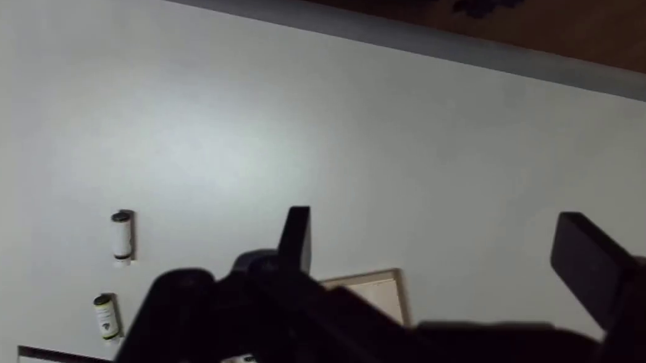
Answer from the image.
Find the depth of the surface at column 222, row 334.
(A) 11.5 cm
(B) 47.5 cm
(C) 23.4 cm
(A) 11.5 cm

Find the depth of the surface at column 496, row 362.
(A) 5.3 cm
(B) 3.3 cm
(C) 8.5 cm
(C) 8.5 cm

Find the depth of the surface at column 304, row 166.
(A) 110.8 cm
(B) 334.3 cm
(C) 63.8 cm
(D) 192.5 cm
(C) 63.8 cm

Find the depth of the surface at column 218, row 353.
(A) 16.9 cm
(B) 11.7 cm
(B) 11.7 cm

Find the depth of the surface at column 623, row 37.
(A) 186.7 cm
(B) 84.3 cm
(C) 125.5 cm
(C) 125.5 cm

Find the depth of the surface at column 30, row 65.
(A) 122.3 cm
(B) 244.7 cm
(C) 61.2 cm
(D) 489.5 cm
(C) 61.2 cm

